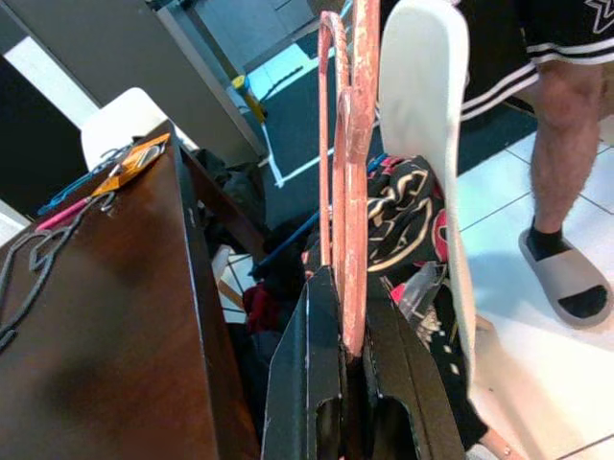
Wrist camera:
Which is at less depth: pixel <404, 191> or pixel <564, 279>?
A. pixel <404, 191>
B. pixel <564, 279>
A
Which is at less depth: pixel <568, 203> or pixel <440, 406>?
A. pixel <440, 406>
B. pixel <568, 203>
A
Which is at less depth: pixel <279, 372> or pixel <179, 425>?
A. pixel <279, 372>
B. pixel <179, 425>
A
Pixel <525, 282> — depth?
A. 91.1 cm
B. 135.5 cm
A
